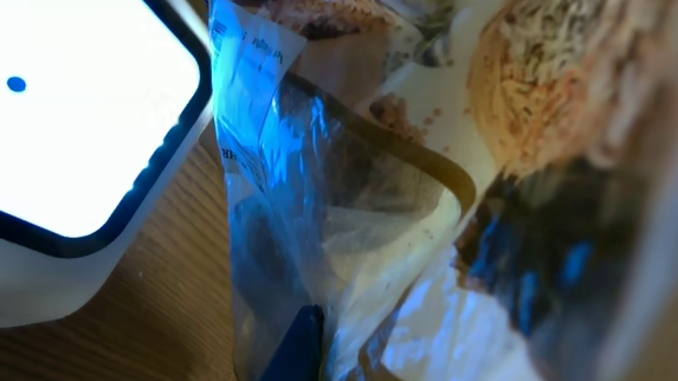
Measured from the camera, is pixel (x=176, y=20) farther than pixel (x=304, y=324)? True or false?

true

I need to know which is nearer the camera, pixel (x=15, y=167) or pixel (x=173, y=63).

pixel (x=15, y=167)

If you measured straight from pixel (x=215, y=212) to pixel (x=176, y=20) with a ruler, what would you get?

152 mm

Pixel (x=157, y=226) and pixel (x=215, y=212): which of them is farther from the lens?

pixel (x=215, y=212)

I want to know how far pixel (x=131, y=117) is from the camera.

122 mm

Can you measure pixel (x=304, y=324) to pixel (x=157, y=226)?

165 mm

